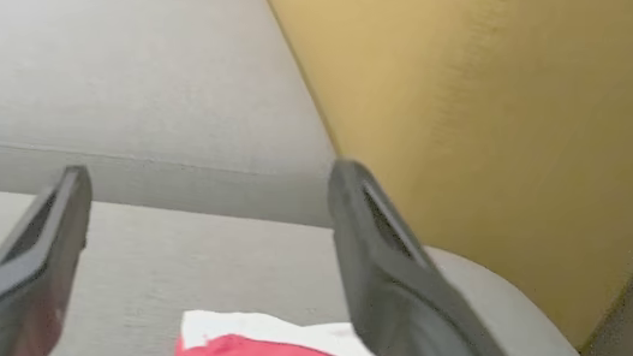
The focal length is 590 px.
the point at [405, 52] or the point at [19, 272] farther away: The point at [405, 52].
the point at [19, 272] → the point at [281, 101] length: 644mm.
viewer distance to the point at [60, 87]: 583mm.
